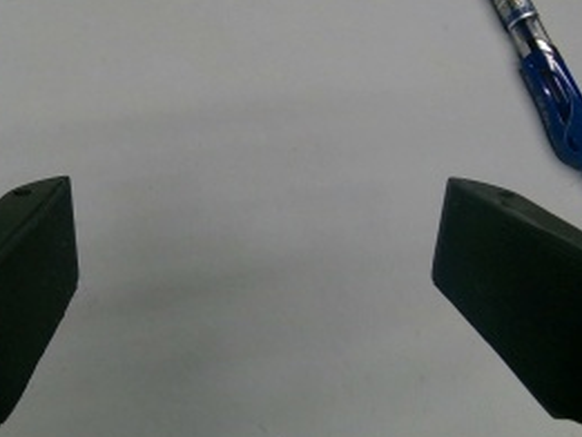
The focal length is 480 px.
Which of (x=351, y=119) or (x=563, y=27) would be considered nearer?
(x=351, y=119)

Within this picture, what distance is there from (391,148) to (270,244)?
0.060 meters

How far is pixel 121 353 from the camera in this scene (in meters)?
0.137

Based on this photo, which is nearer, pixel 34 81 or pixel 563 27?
pixel 34 81

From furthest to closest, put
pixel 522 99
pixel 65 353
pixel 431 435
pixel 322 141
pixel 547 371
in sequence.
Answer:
pixel 522 99 > pixel 322 141 > pixel 431 435 > pixel 65 353 > pixel 547 371

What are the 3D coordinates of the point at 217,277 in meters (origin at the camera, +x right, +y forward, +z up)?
(-0.023, 0.151, -0.019)

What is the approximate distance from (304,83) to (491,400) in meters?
0.123

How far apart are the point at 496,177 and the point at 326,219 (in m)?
0.069

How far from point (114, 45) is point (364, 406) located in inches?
5.86

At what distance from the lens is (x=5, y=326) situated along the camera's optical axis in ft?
0.224

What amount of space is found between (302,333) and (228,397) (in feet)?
0.097

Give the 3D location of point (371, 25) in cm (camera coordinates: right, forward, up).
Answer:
(3.2, 19.9, 7.8)

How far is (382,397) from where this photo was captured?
0.502 feet

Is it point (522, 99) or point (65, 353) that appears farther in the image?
point (522, 99)

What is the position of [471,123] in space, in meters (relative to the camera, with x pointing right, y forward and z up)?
(0.068, 0.195, 0.037)

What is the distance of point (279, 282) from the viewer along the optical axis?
15.6cm

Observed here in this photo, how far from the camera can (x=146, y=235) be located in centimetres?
15.0

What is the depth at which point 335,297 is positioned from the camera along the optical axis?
159 millimetres

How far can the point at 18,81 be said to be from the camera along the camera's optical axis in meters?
0.155

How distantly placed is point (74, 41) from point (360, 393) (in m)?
0.154

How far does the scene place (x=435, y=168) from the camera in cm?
18.4

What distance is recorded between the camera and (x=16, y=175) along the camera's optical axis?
145mm

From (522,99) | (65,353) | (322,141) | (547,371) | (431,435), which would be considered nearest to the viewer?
(547,371)
